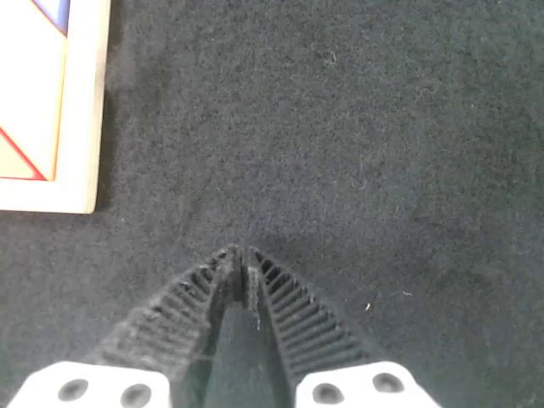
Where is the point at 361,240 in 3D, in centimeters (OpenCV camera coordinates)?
(3.4, 1.5, 13.9)

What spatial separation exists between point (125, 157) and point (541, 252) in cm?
15.4

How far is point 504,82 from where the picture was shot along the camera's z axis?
146 millimetres

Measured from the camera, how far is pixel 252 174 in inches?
5.46

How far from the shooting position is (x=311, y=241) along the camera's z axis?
0.452 feet

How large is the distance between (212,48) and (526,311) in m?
0.149

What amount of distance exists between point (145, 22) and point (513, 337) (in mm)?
176

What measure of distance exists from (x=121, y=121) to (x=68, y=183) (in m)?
0.028

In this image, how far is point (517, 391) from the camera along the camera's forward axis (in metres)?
0.139

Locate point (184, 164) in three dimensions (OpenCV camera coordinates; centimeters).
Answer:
(-3.0, -1.2, 13.8)

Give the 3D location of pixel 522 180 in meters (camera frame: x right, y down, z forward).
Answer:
(0.094, -0.007, 0.143)

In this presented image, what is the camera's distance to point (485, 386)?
0.455ft

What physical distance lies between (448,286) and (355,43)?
9.5 cm

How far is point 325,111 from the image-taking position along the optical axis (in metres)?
0.142

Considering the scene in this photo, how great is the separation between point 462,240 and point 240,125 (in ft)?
0.299

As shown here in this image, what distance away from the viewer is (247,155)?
13.9 centimetres

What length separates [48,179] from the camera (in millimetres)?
134

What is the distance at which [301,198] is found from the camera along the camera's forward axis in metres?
0.139
